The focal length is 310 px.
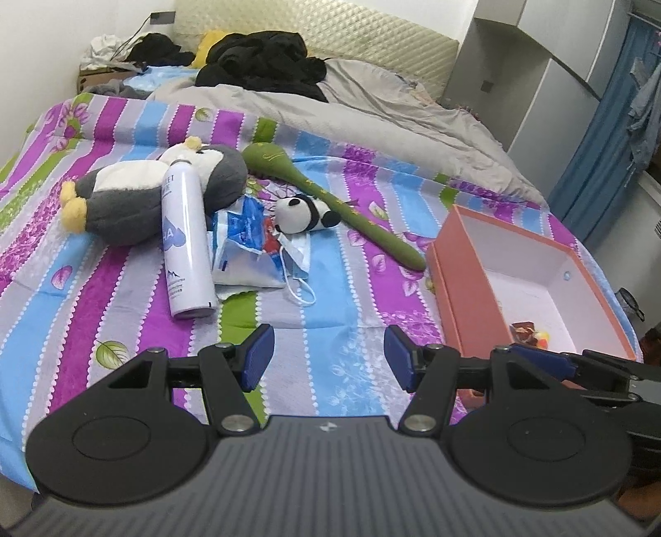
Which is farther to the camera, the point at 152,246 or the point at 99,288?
the point at 152,246

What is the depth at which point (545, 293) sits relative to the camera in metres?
0.58

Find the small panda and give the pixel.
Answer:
(305, 212)

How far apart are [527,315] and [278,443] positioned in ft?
1.99

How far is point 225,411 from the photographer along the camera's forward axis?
0.06 meters

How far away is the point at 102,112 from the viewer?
550mm

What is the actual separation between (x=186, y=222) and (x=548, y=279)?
0.72 meters

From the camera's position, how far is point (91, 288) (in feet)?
1.05

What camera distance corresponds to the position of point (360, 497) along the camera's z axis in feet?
0.13

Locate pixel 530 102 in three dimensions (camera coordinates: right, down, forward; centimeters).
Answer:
(130.8, -102.8, 150.9)

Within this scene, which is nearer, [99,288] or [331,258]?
[99,288]

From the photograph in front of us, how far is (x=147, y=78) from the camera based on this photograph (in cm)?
104.4

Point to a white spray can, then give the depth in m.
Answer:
(184, 239), 0.342 m

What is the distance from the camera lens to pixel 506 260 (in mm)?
562

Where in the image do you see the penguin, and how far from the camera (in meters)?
(136, 198), 0.346 meters

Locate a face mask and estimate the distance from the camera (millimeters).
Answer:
(296, 257), 435 millimeters

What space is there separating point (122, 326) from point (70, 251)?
0.18 metres

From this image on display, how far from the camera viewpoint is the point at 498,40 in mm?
1541

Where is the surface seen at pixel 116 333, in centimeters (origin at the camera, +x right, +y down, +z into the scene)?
(-25.1, 8.7, 29.3)

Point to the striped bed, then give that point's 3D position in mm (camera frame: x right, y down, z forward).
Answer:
(322, 298), at (-9, 52, 425)

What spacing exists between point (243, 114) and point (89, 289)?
0.51 m

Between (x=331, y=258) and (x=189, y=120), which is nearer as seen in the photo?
(x=331, y=258)
